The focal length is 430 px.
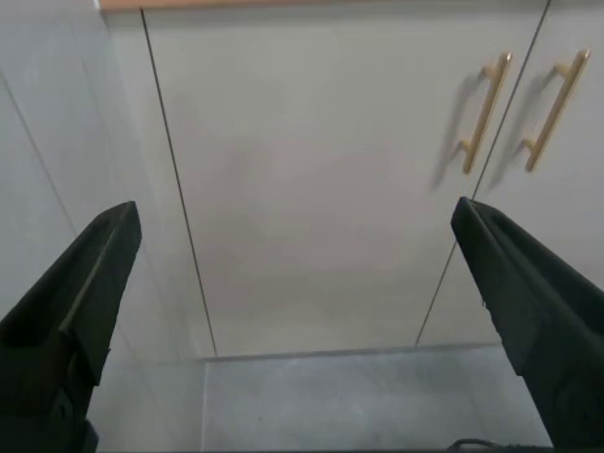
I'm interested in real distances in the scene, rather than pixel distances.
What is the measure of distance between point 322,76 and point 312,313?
410 millimetres

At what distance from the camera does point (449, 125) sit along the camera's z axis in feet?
1.634

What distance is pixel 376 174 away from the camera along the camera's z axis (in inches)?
20.87

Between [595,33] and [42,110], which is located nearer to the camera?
[42,110]

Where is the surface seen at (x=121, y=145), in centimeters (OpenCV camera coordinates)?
(-17.1, -7.7, 39.1)

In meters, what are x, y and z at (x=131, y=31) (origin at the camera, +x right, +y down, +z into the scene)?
(-0.153, -0.174, 0.371)

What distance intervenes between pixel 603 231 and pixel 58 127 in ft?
2.378

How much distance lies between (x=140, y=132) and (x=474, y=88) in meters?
0.357

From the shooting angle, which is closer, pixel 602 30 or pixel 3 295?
pixel 3 295

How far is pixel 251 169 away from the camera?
1.618 ft

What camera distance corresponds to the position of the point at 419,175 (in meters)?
0.542

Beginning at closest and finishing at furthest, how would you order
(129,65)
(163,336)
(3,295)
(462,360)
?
(3,295) → (129,65) → (163,336) → (462,360)

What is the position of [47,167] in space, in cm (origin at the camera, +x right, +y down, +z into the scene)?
(-15.6, -3.6, 24.8)

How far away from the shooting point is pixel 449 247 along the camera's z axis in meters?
0.646

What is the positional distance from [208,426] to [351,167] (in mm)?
571

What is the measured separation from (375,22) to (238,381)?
2.317 feet

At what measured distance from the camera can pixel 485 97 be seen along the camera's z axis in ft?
1.570

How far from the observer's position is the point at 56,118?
10.31 inches

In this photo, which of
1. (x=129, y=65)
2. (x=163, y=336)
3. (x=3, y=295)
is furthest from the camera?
(x=163, y=336)

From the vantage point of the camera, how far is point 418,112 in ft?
1.571

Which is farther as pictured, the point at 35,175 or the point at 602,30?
the point at 602,30

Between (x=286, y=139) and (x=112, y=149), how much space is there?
18.7 centimetres

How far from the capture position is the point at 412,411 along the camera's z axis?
845mm
